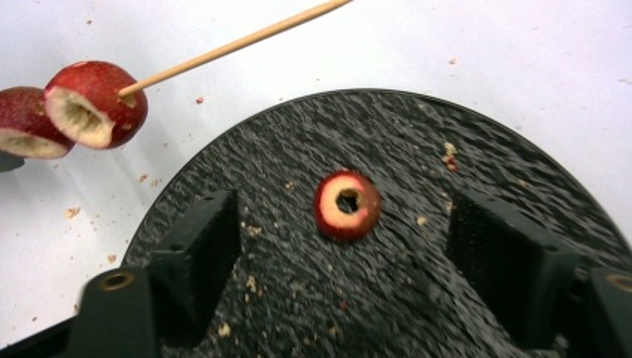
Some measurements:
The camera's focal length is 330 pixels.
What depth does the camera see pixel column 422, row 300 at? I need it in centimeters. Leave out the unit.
13.5
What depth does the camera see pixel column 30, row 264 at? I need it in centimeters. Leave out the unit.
16.9
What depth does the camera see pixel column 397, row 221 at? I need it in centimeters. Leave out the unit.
14.5
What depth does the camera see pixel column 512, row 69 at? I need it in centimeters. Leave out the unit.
17.2
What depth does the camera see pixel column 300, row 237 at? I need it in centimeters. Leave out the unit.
14.8
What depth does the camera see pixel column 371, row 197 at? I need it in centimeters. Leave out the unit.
13.3
